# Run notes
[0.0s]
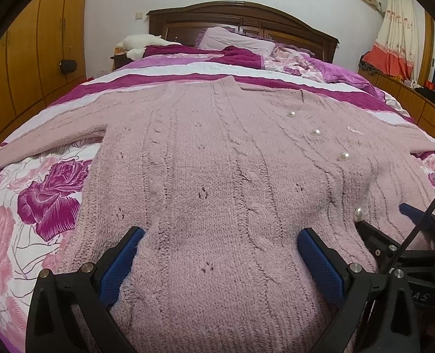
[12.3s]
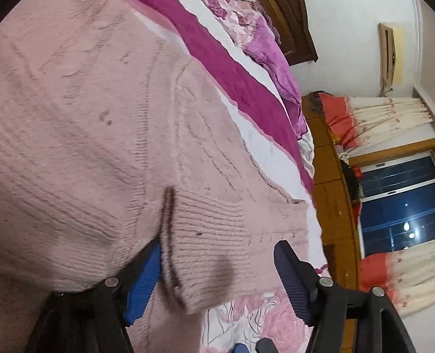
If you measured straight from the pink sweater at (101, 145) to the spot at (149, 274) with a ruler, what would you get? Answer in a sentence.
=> The distance is about 6.8cm.
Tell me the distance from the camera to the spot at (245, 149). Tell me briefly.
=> Looks like 23.5cm.
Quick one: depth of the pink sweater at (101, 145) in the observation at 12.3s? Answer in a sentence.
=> Its depth is about 8.4cm.
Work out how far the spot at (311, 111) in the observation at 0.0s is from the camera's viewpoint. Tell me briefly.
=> Estimated at 27.8cm.
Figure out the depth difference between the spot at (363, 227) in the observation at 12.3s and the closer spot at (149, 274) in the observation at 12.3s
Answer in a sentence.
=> The gap is 147.1cm.
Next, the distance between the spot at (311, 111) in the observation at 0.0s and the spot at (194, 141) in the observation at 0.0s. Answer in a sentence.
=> The distance is about 24.0cm.
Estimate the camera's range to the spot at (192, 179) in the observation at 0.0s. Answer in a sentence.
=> Its depth is about 12.3cm.
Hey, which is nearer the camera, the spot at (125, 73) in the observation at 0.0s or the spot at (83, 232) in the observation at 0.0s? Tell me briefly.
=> The spot at (83, 232) in the observation at 0.0s.
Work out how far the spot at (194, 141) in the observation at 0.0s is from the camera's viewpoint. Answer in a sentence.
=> It's 15.7cm away.
